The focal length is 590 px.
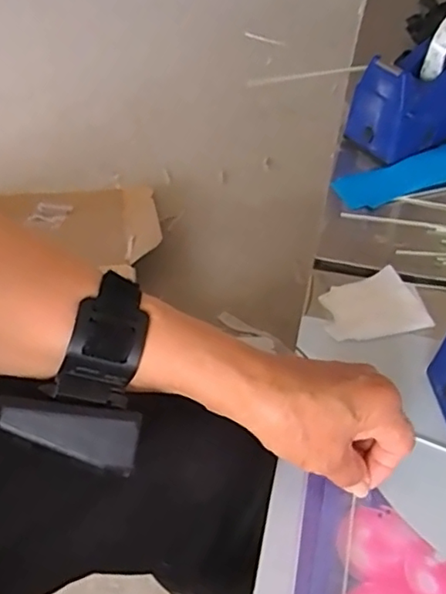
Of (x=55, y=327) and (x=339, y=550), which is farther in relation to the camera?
(x=339, y=550)

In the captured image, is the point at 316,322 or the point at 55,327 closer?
the point at 55,327

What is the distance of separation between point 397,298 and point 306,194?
2.665 ft

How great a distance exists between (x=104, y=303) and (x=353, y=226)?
1.049 ft

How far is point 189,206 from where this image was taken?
4.249ft

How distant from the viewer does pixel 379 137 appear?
59.7 centimetres

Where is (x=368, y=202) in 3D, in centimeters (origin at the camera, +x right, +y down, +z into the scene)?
(14.2, -9.3, 57.5)

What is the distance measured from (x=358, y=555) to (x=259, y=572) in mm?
60

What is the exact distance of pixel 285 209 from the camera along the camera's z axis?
125.8 centimetres

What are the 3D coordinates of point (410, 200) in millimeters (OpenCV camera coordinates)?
(185, -95, 576)

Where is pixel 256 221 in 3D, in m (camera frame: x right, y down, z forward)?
(0.071, -0.158, 1.245)

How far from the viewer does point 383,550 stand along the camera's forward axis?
34.8cm

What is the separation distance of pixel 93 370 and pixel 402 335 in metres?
0.26

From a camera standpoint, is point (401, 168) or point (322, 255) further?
point (401, 168)

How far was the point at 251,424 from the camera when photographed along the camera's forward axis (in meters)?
0.31

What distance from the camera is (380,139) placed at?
1.957 feet

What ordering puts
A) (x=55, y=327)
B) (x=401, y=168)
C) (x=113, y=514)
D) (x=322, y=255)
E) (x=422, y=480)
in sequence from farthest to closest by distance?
(x=401, y=168)
(x=322, y=255)
(x=422, y=480)
(x=113, y=514)
(x=55, y=327)

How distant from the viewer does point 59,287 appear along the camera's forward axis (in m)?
0.29

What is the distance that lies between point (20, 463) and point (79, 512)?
4.3 centimetres

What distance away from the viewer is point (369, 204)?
1.879 ft

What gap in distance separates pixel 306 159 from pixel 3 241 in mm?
1149

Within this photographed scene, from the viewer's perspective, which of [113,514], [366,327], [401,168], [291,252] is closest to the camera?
[113,514]

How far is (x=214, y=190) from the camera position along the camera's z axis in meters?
1.34
